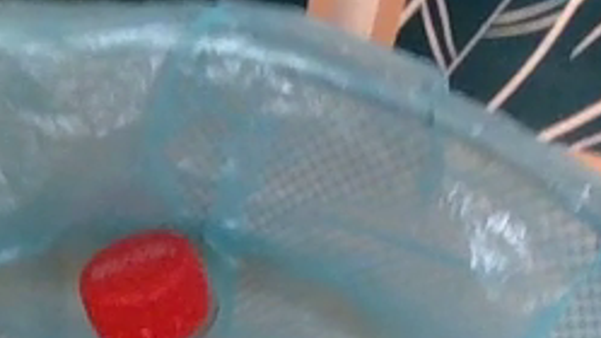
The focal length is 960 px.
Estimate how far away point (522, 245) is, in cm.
19.7
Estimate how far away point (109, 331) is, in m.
0.231
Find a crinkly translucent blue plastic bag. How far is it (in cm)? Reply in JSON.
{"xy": [450, 288], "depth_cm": 21.4}
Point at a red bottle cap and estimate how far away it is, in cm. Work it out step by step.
Position in the image: (143, 288)
Edges: (91, 317), (203, 272)
Size in the image = √((203 − 91)² + (317 − 272)²) = 121 px
True size ≈ 2.9 cm
Distance from the camera = focal length × true size ÷ size in the image = 960 × 2.9 ÷ 121 = 23.0 cm
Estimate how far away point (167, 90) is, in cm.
19.7
